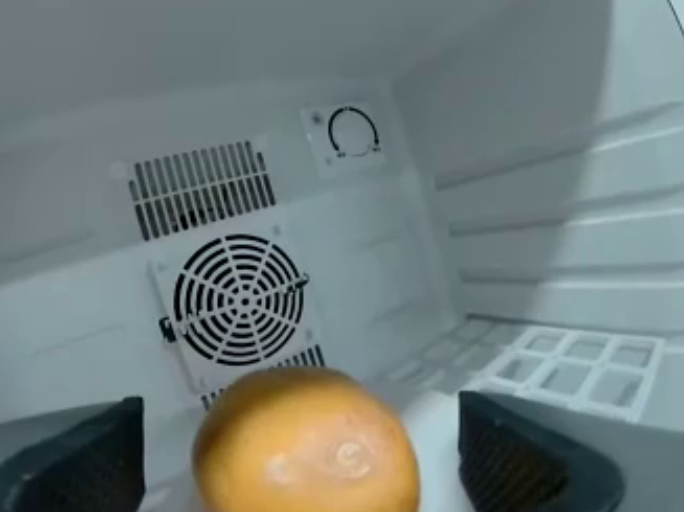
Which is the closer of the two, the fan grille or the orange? orange
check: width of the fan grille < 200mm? yes
